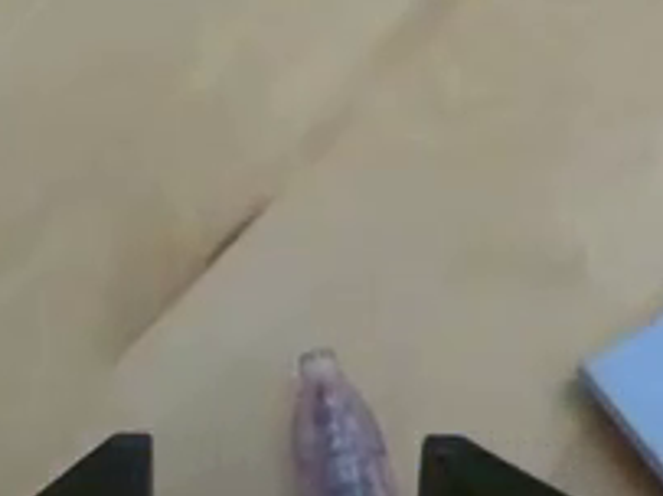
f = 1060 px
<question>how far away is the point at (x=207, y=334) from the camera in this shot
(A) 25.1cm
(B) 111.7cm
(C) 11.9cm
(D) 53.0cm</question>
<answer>(C) 11.9cm</answer>
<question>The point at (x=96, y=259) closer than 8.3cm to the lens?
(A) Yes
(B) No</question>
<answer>(B) No</answer>
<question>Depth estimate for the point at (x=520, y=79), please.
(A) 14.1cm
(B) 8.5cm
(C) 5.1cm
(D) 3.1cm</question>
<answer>(A) 14.1cm</answer>
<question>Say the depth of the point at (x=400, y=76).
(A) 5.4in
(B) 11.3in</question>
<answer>(A) 5.4in</answer>
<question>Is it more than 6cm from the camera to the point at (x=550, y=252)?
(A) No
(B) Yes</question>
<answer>(B) Yes</answer>
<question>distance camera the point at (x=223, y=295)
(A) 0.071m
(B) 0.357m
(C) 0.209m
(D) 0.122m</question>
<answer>(D) 0.122m</answer>
